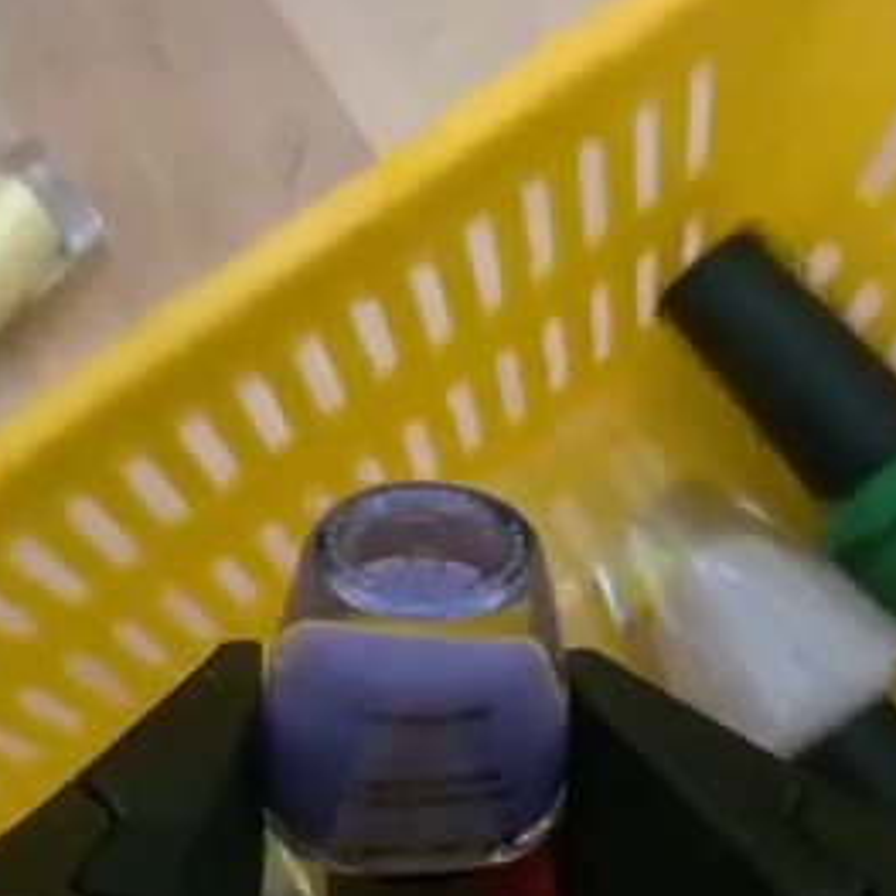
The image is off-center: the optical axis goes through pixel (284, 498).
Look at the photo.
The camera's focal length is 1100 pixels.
Query: What is the camera-relative position of the purple bottle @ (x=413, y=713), in meters, with the axes x right, y down, z forward?
Result: (0.009, 0.016, 0.080)
